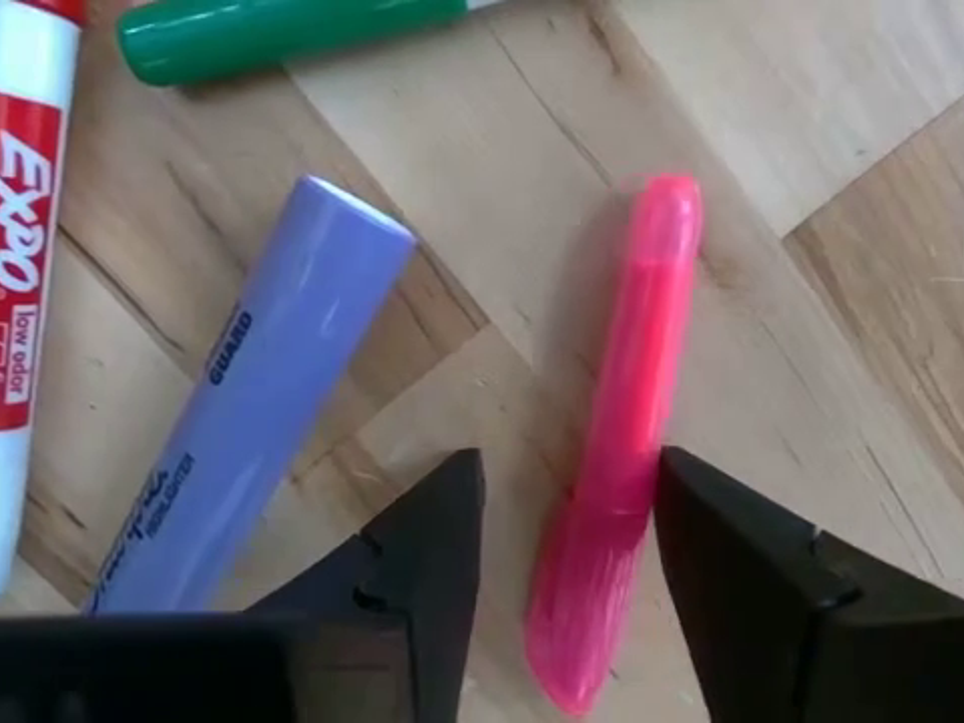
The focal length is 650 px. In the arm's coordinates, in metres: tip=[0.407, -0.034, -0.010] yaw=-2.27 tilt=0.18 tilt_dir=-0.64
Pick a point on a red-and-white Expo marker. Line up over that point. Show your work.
Red-and-white Expo marker: pixel (5, 262)
Going straight down, the gripper lands at: (575, 473)
Offset right in the image ≈ -0.082 m
Offset up in the image ≈ 0.035 m
Image right, in the arm's axes = (cos(yaw), sin(yaw)) = (cos(-2.27), sin(-2.27)) = (-0.644, -0.765)
Image up, in the arm's axes = (-sin(yaw), cos(yaw)) = (0.765, -0.644)
Move = offset right × image right + offset up × image up = -0.082 × (-0.644, -0.765) + 0.035 × (0.765, -0.644) = (0.080, 0.040) m
New position = tip + move = (0.407, -0.034) + (0.080, 0.040) = (0.487, 0.006) m
Distance to move = √(0.080² + 0.040²) = 0.089 m
Already lined up (within 0.02 m)? 0.089 ≥ 0.02, so no
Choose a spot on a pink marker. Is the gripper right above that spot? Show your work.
Pink marker: pixel (631, 382)
Going straight down, the gripper lands at: (575, 473)
Offset right in the image ≈ 0.008 m
Offset up in the image ≈ 0.017 m
Image right, in the arm's axes = (cos(yaw), sin(yaw)) = (cos(-2.27), sin(-2.27)) = (-0.644, -0.765)
Image up, in the arm's axes = (-sin(yaw), cos(yaw)) = (0.765, -0.644)
Move = offset right × image right + offset up × image up = 0.008 × (-0.644, -0.765) + 0.017 × (0.765, -0.644) = (0.008, -0.017) m
New position = tip + move = (0.407, -0.034) + (0.008, -0.017) = (0.415, -0.051) m
Distance to move = √(0.008² + (-0.017)²) = 0.019 m
Lined up (within 0.02 m)? 0.019 < 0.02, so yes
